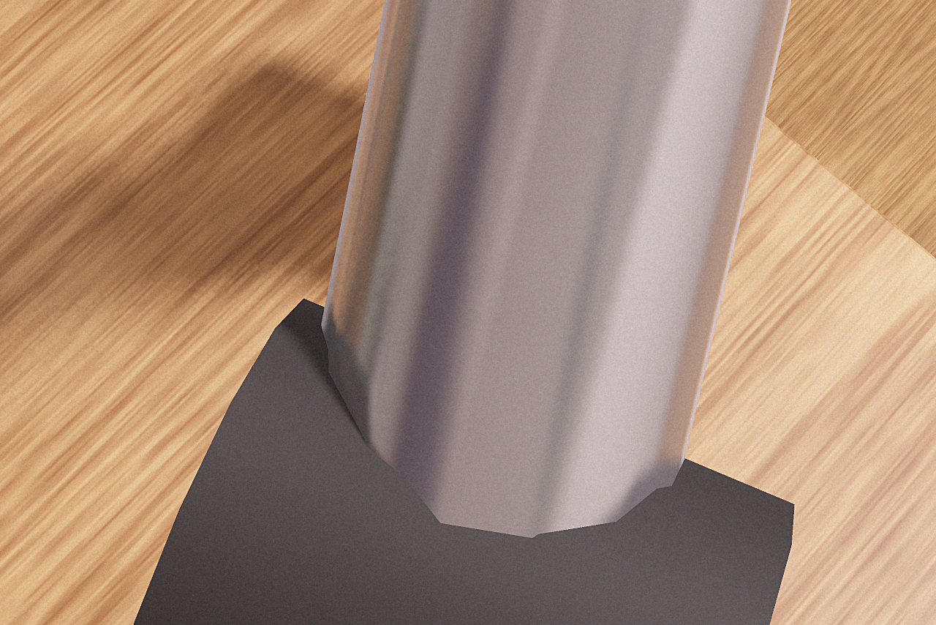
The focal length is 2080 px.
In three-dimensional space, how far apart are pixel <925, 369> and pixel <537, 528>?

22.2in

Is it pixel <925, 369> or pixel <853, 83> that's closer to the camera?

pixel <925, 369>

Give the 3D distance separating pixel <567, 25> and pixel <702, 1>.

0.8in

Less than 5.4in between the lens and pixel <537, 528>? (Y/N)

N

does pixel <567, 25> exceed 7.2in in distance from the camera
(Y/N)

Y

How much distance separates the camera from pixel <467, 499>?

12.1in

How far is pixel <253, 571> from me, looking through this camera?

12.1in

